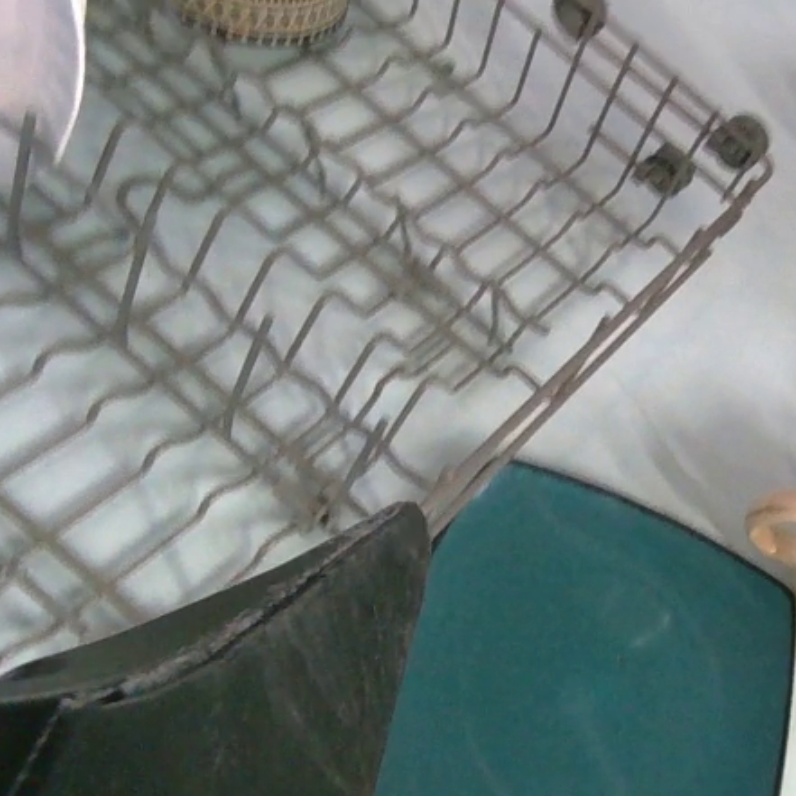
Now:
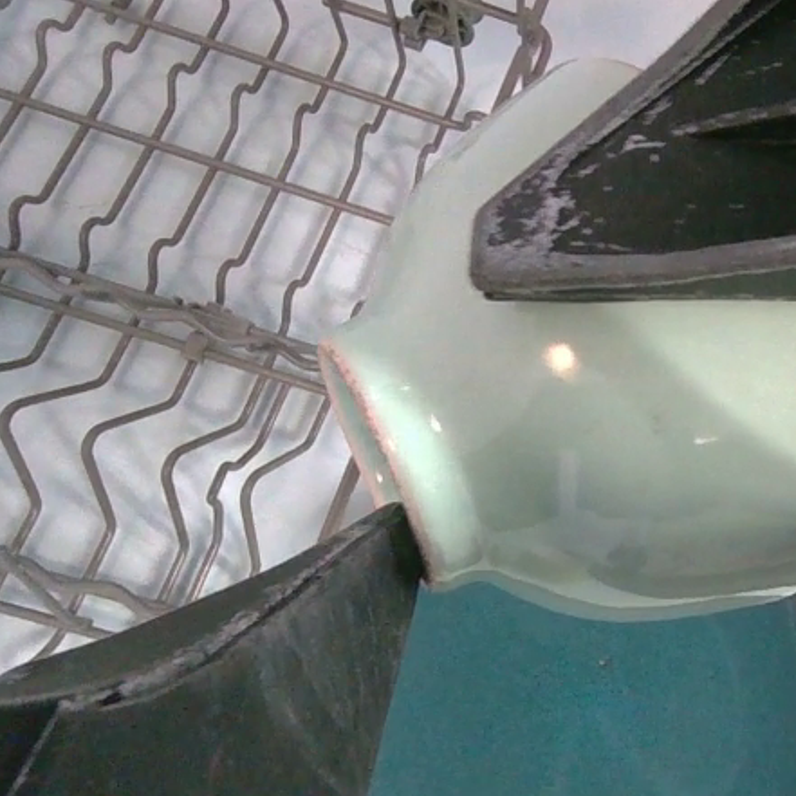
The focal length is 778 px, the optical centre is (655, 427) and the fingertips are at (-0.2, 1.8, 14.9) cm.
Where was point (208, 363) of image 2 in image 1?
[399, 302]
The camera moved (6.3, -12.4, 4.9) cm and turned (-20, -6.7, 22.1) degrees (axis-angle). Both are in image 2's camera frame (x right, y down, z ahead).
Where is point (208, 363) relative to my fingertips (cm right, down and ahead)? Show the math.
Same point in image 1: (399, 302)
Lens distortion: small
Without the rotation = (399, 302) rotated by (20, 6.7, -22.1) degrees = (391, 113)
Shift in y = 113 - 363 = -250 px
Pixels from centre = 113 - 427 = -314 px
Depth = (focal length * move down - pixels from centre * move ahead) / shift = (778 * (-12.4) - (-314) * 4.9) / (-250) = (-9647.2 - (-1538.6)) / (-250) = -8108.6 / (-250) = 32.4 cm
Right of the camera ≈ -18.8 cm
Down from the camera ≈ -2.7 cm
From the fingertips = (right, down, depth) - fingertips = (-18.8, -2.7, 32.4) - (-0.2, 1.8, 14.9) = (-18.6, -4.5, 17.5) cm
Is that point where the fingertips would close? no
